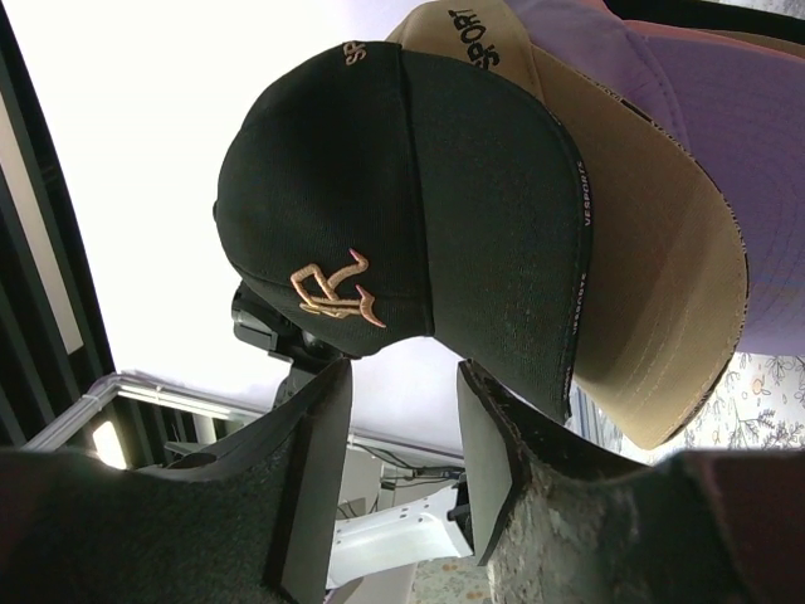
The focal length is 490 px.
Q1. Ignoring the half of the frame that the tan brim at (663, 313) is missing from, which half remains to look at, left or right?
A1. Right.

Q2. Suppose the picture is spun 180°: on which side of the black cap at (400, 191) does the tan brim at (663, 313) land, right or left?
A2. Left.

Q3. If the image is covered over from the top downward, is the tan brim at (663, 313) hidden before the black cap at (400, 191)?
A3. No.

